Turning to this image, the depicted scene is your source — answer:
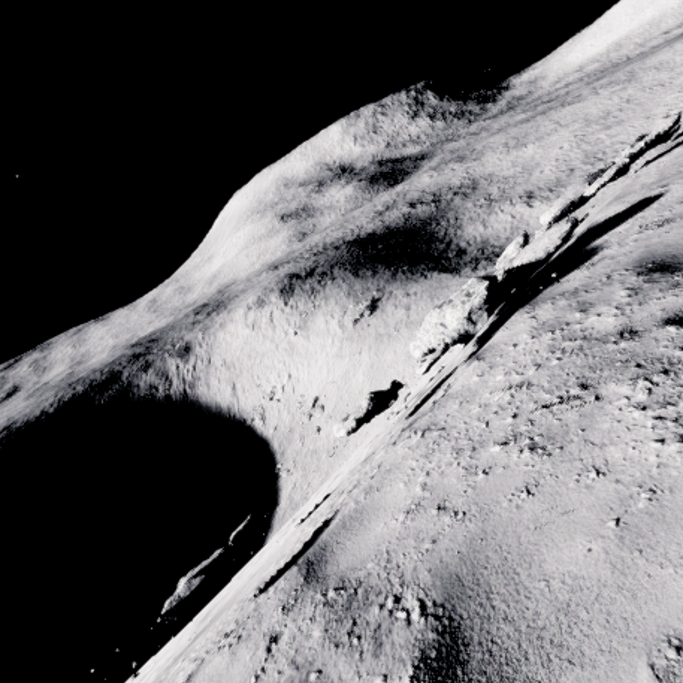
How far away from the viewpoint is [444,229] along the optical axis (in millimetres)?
77368

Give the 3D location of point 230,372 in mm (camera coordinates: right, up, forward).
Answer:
(-15759, -4901, 71422)

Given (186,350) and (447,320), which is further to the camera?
(186,350)

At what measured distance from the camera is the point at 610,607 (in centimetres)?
154

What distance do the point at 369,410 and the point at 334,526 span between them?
2.63 m

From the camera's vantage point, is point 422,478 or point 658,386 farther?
point 422,478

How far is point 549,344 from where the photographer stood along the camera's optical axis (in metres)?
4.17

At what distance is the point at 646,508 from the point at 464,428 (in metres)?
1.85

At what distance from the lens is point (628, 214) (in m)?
6.82

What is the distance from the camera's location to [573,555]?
73.2 inches

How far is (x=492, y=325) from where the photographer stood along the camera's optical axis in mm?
7771

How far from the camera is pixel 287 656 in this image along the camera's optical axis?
2421mm

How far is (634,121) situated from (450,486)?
276 feet

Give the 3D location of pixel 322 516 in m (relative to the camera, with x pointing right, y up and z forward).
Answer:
(-0.19, -1.85, 4.90)

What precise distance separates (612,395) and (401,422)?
4137 mm

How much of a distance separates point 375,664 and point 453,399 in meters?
2.69

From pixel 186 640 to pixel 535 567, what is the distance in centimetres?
551

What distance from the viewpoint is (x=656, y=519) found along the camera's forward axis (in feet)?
5.78

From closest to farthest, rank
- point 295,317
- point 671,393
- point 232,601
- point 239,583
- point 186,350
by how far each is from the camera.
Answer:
point 671,393
point 232,601
point 239,583
point 295,317
point 186,350

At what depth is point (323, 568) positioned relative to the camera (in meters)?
3.02

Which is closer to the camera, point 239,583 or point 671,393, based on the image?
point 671,393

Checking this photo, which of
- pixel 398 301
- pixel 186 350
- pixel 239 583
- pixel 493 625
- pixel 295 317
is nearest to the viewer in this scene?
pixel 493 625

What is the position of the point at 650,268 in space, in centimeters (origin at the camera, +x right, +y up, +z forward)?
(294, 69, 436)
